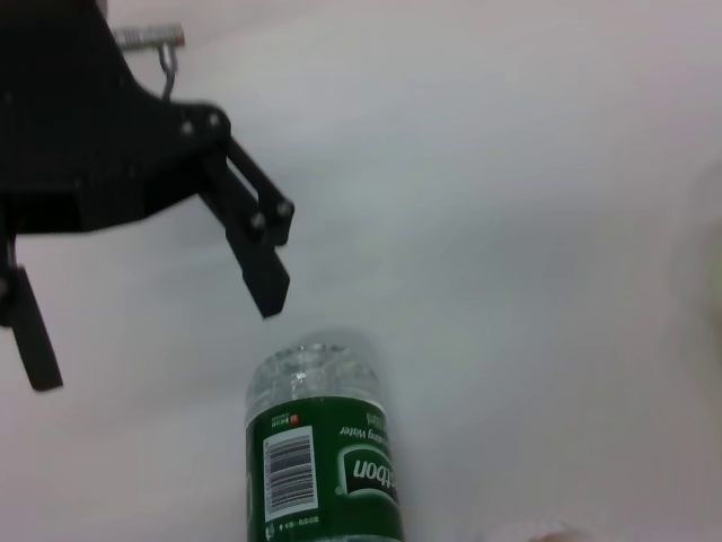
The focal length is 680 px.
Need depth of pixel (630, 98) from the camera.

17 in

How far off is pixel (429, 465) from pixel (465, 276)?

4 in

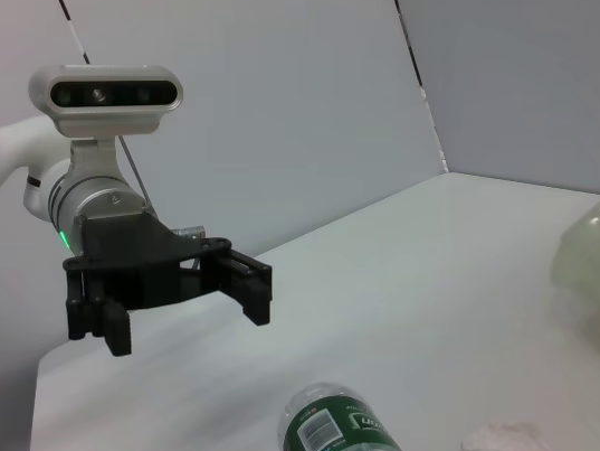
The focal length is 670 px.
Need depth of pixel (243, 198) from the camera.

35 in

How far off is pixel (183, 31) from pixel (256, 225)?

10 in

